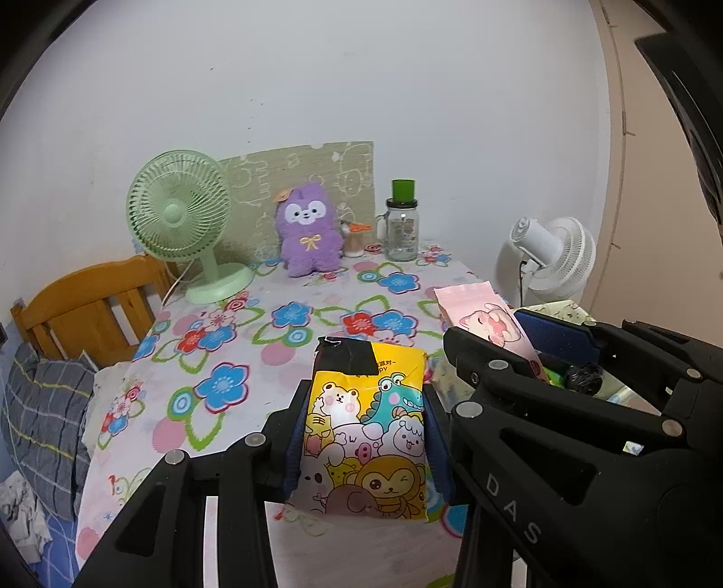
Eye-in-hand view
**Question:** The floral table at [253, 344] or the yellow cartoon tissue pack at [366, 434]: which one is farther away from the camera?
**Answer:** the floral table

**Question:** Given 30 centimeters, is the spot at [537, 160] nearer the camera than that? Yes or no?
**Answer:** no

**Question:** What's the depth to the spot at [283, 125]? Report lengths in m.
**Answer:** 0.526 meters

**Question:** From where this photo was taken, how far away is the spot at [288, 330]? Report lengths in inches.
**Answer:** 17.1 inches

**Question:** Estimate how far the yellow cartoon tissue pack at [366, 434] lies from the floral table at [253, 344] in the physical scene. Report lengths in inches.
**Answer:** 14.1 inches

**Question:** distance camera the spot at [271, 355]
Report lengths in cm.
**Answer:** 38.6 centimeters

